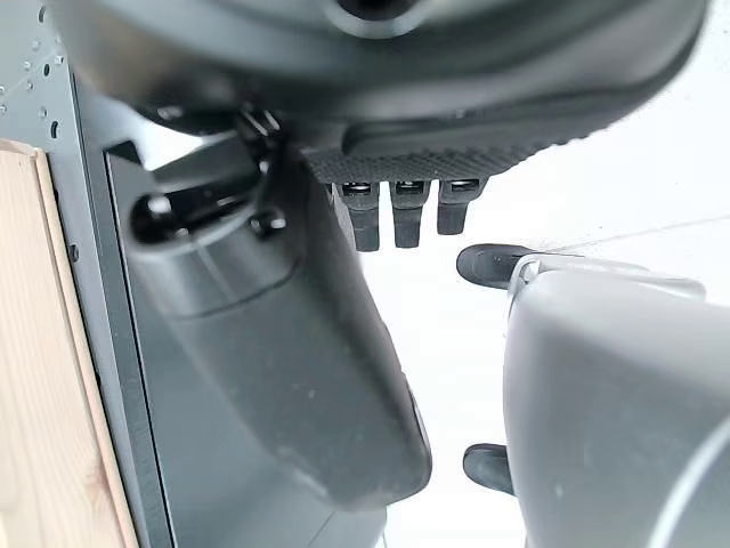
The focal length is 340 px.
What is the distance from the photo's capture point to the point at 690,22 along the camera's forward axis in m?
0.046

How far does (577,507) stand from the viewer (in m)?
0.079

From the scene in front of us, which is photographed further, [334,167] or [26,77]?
[26,77]

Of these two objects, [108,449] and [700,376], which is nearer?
[700,376]

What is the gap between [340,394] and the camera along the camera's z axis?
6.8 cm

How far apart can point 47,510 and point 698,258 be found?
26.65 inches

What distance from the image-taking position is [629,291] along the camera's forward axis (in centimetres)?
9.8

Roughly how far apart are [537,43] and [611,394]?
0.071 meters

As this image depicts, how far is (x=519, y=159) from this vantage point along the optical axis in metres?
0.072

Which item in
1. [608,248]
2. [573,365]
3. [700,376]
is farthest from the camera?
[608,248]

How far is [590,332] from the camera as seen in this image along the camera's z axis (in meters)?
0.091

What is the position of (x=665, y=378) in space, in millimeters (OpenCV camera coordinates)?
(59, 19, 68)

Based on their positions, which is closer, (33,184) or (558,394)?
(558,394)

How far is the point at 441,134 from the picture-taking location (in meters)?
0.056

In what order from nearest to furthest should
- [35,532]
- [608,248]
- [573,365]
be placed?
[573,365], [35,532], [608,248]

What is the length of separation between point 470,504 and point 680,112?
2.006ft

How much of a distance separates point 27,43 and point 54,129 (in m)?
0.063

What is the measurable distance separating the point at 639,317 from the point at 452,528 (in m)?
0.602

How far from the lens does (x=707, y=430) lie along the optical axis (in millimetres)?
59

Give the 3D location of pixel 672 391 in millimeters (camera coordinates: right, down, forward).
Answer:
(58, 21, 65)

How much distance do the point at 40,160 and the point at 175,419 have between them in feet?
0.729

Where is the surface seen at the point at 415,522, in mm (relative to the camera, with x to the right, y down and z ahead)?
(85, 395, 570)

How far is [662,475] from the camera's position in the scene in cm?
6.5
